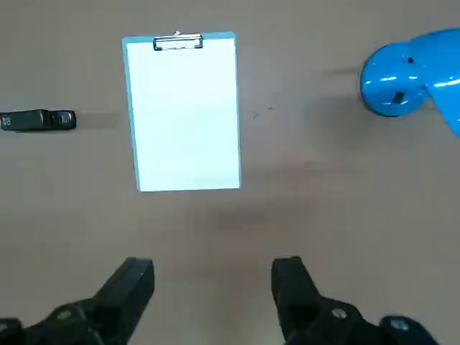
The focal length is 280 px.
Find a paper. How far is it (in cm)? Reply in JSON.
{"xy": [183, 116], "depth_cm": 56.0}
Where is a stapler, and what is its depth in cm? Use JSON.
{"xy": [38, 119], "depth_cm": 49.8}
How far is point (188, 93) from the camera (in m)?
0.552
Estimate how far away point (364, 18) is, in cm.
52.3
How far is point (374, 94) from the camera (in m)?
0.536
